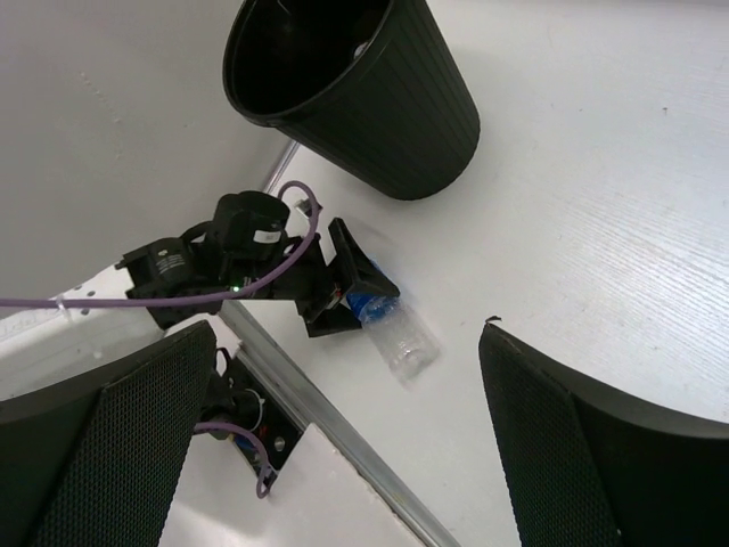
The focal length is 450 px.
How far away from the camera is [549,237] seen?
20.71 inches

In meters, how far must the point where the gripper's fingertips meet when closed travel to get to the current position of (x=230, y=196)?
0.338

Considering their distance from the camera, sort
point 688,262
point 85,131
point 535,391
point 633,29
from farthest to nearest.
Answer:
point 85,131 > point 633,29 > point 688,262 > point 535,391

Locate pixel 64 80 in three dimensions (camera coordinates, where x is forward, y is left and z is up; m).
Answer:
(0.594, 0.405, 0.269)

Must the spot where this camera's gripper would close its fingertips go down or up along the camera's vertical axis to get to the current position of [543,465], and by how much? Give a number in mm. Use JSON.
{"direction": "down", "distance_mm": 24}

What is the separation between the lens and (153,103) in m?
0.687

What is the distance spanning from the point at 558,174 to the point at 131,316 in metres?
0.499

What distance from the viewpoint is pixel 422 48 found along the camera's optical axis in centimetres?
43.3

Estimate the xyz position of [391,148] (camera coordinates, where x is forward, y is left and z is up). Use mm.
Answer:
(503, -30, 148)

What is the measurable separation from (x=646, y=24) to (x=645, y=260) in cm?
29.0

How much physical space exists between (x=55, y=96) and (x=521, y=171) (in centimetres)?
62.7

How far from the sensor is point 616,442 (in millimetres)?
68

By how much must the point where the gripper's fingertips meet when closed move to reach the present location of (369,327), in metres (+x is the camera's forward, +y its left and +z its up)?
(0.484, -0.013, -0.050)

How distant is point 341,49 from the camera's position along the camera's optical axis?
59.0cm

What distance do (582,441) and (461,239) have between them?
523 mm

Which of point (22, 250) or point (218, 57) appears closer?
point (22, 250)

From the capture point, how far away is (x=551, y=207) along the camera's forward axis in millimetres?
533

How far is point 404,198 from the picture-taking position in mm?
647

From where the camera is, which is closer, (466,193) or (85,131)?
(466,193)

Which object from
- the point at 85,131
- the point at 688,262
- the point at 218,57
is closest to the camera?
the point at 688,262

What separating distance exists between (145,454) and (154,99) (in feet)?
2.358

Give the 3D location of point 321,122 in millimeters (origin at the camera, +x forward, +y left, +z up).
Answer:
(433, 42, 153)

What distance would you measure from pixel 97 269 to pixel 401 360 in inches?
21.59

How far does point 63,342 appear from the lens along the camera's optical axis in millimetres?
400

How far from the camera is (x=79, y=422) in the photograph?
0.260 feet

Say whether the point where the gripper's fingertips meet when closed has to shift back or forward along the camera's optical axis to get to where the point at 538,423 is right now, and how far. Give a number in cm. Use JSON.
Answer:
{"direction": "back", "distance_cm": 5.0}
